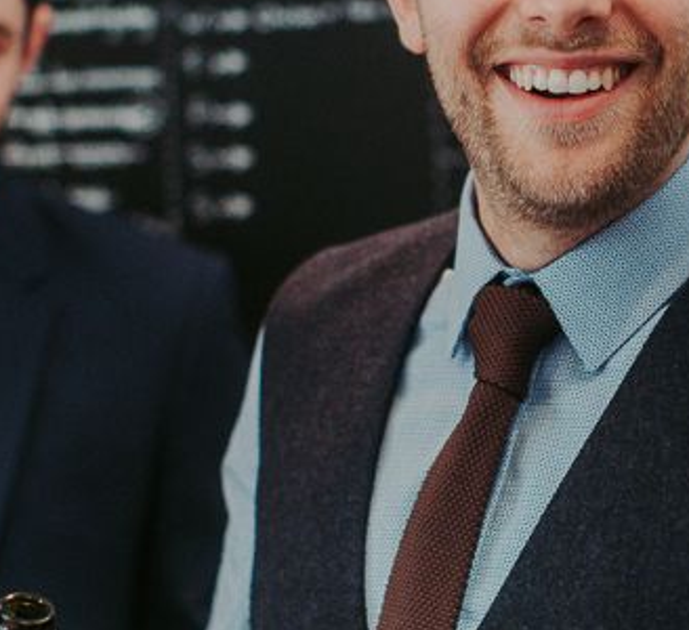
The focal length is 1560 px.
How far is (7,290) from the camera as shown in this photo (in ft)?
7.22

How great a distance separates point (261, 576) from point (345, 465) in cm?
14

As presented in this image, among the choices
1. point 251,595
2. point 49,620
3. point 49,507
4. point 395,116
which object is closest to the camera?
point 49,620

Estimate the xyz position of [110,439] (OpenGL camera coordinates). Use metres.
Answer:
(-0.33, -0.17, -2.18)

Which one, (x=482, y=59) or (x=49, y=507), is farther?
(x=49, y=507)

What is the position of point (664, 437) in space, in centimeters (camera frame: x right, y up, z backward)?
(27, -10, -130)

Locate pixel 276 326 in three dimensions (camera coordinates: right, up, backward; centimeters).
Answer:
(-7, -1, -169)

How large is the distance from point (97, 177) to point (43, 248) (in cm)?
41

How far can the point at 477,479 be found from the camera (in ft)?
4.45

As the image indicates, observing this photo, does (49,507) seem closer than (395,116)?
Yes

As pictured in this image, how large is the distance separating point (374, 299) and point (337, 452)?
7.4 inches

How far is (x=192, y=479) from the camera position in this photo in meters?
2.22

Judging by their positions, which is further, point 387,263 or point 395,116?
point 395,116

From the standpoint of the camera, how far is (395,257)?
167cm

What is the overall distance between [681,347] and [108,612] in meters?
1.07

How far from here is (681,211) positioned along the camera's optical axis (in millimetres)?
1391

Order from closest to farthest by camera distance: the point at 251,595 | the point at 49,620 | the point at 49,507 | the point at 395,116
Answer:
the point at 49,620 → the point at 251,595 → the point at 49,507 → the point at 395,116

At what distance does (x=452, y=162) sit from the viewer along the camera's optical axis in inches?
103

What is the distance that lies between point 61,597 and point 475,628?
94 cm

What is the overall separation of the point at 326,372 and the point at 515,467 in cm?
28

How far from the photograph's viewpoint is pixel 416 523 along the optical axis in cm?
136

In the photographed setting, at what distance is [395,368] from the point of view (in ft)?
5.04

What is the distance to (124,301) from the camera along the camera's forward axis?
2271mm
